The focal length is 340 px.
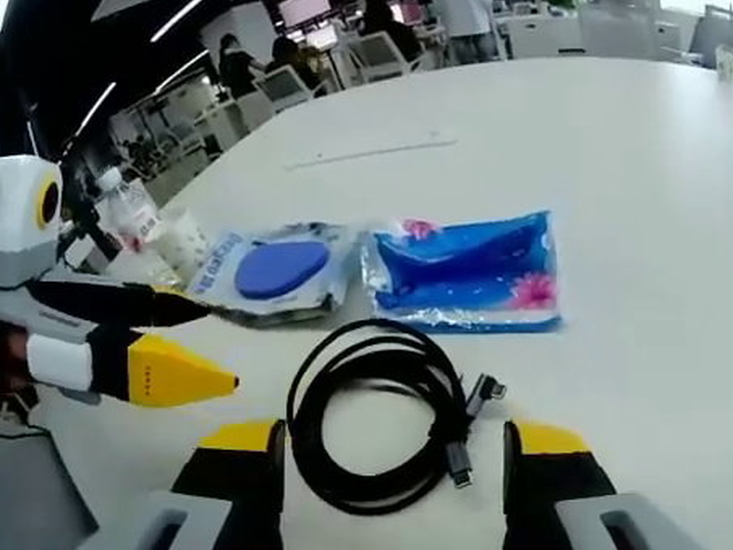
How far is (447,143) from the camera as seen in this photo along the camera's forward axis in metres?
0.430

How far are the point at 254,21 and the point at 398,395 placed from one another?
6221 mm

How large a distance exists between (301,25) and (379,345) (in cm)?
377.6

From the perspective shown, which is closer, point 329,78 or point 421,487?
point 421,487

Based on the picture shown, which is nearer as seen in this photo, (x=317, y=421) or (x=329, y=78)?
(x=317, y=421)

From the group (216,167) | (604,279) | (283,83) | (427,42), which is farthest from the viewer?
(283,83)

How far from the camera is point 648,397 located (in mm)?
128

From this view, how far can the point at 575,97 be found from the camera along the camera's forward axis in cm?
43.8

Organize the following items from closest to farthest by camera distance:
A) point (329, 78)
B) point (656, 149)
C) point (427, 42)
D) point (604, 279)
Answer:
1. point (604, 279)
2. point (656, 149)
3. point (427, 42)
4. point (329, 78)

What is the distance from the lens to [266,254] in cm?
34.7

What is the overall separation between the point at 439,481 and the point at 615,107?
1.807 ft

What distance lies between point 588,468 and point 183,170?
17.174 ft

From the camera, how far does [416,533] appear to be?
131 millimetres

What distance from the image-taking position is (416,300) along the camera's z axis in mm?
238

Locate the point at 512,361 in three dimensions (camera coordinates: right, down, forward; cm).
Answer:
(8.4, 5.1, 18.2)

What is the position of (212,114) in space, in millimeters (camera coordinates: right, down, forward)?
(-2002, -2048, 3726)

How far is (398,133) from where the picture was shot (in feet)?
1.683

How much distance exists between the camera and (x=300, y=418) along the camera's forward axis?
195 millimetres

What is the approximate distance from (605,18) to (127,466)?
2225mm

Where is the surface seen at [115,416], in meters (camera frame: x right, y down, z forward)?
(-0.266, 0.146, 0.264)

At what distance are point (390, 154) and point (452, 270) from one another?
0.283 meters

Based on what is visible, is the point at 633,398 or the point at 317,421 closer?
the point at 633,398

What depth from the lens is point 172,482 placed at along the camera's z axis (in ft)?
0.627
